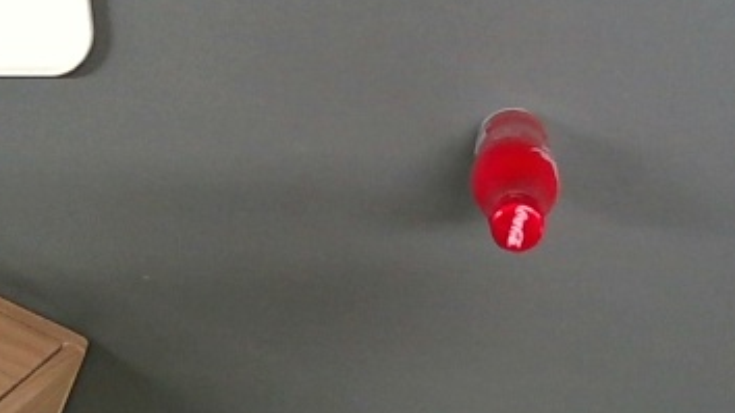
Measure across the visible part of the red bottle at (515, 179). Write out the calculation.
True size ≈ 5.1 cm
Endpoints: (473, 190), (557, 169)
Apparent size = √((557 - 473)² + (190 - 169)²) = 87 px
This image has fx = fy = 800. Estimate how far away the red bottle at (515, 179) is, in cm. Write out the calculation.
Depth = focal length · true size / apparent size = 800 · 5.1 / 87 = 46.9 cm
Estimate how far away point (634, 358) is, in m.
0.62
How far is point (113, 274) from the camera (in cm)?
63.0
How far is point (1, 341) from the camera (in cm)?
59.7
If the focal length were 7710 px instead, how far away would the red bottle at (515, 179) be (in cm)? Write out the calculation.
Depth = focal length · true size / apparent size = 7710 · 5.1 / 87 = 452.0 cm
